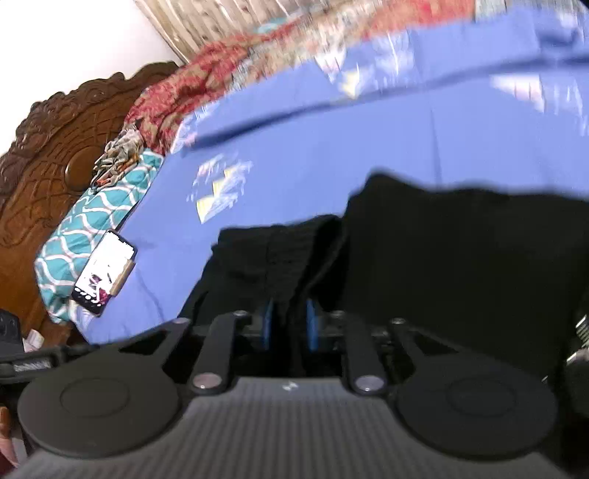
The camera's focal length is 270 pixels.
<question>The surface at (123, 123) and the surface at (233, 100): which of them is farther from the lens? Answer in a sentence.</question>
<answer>The surface at (123, 123) is further away.</answer>
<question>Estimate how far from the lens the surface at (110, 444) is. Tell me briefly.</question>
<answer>Approximately 3.1 centimeters.</answer>
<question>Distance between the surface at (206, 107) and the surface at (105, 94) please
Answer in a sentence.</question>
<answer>That's roughly 65.2 centimeters.</answer>
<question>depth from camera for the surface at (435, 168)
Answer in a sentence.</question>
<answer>The depth is 23.2 centimeters.</answer>
